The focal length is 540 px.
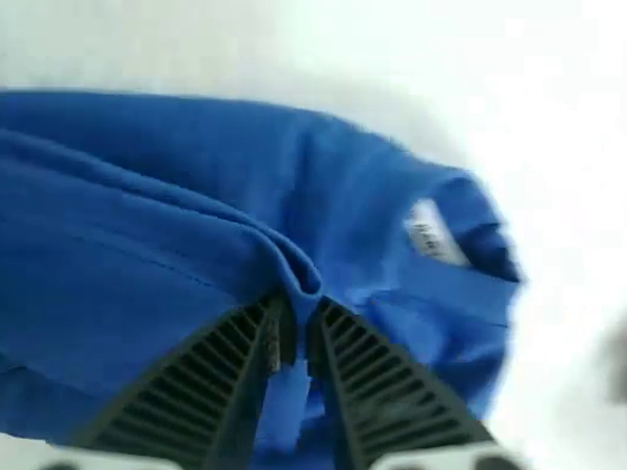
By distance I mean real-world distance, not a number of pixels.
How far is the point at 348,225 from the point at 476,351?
58 mm

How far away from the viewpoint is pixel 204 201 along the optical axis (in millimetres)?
144

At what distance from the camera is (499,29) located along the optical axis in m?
0.149

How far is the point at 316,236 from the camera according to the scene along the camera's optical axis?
0.470 feet

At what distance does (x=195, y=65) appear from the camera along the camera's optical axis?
0.510 ft

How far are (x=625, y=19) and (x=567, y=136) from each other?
0.034 meters

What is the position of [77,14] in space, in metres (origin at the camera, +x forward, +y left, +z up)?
(0.152, 0.066, 0.061)

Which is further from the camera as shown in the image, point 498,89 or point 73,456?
point 498,89

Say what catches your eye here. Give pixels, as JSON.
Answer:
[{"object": "blue shirt", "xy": [110, 229]}]

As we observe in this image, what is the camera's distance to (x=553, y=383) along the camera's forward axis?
18.7cm

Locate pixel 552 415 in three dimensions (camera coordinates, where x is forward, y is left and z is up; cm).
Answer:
(19.2, -8.5, -6.4)

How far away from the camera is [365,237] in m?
0.143

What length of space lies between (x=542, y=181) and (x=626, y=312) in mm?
56

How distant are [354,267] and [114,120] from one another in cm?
7.6

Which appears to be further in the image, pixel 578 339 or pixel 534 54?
pixel 578 339

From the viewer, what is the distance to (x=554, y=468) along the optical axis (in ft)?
0.651

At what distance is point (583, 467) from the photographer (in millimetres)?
198

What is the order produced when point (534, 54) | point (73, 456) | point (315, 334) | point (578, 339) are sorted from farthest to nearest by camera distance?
point (578, 339), point (534, 54), point (315, 334), point (73, 456)
